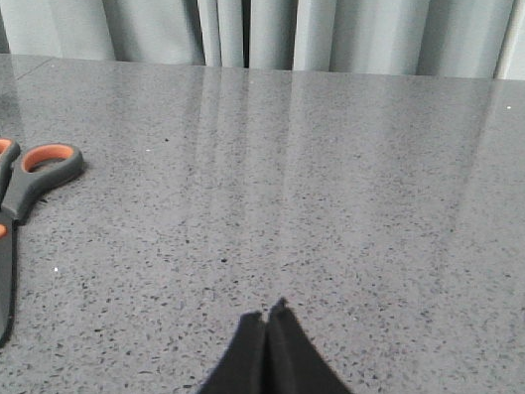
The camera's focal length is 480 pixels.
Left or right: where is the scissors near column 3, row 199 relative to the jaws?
Left

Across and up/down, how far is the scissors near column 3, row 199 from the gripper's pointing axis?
Left 15.2 centimetres, down 2.1 centimetres

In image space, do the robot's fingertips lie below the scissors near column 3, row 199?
Yes

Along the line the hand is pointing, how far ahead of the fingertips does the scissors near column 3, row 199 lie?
17.4 centimetres

